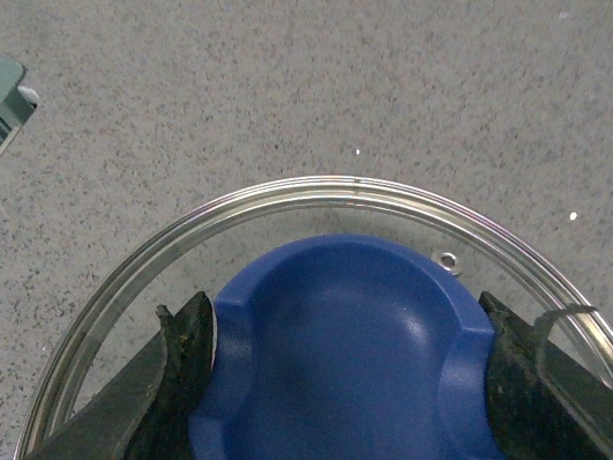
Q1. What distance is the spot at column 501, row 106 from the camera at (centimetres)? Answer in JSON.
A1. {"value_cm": 26.7}

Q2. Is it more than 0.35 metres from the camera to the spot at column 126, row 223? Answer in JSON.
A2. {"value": false}

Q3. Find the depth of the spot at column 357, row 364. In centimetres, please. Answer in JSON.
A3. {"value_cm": 9.3}

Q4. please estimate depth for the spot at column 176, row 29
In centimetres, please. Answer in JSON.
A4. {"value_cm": 32.8}

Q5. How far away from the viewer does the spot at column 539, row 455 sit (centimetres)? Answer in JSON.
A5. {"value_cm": 7.3}

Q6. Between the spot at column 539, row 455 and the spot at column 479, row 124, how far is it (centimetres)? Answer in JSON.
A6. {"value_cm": 21.9}

